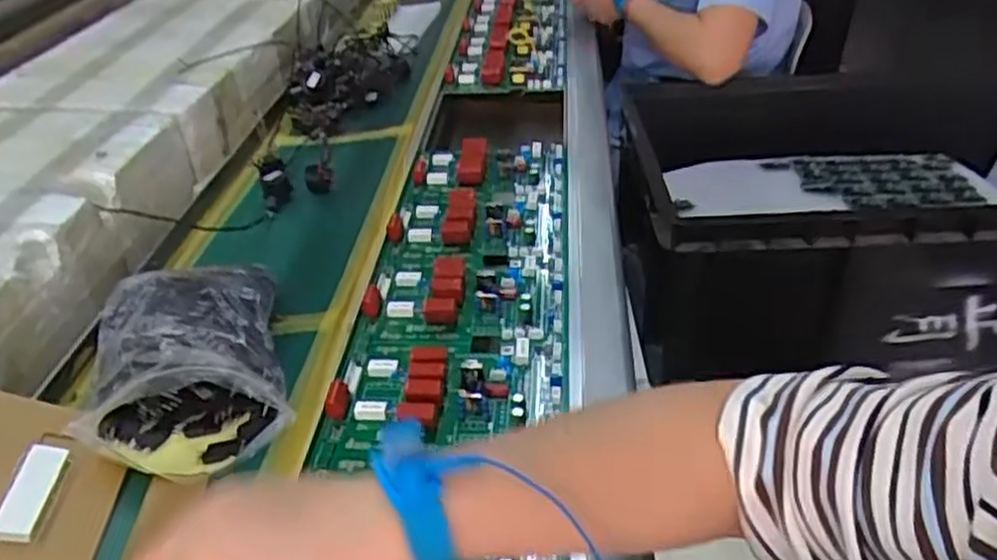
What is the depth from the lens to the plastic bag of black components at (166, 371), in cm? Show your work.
Edges: (69, 424), (288, 423)
Physical size parallel to the image plane ≈ 15.8 cm
Apparent size = √((288 - 69)² + (424 - 423)²) = 219 px
Focal length ≈ 770 px
Distance = focal length × physical size / apparent size = 770 × 15.8 / 219 = 55.6 cm
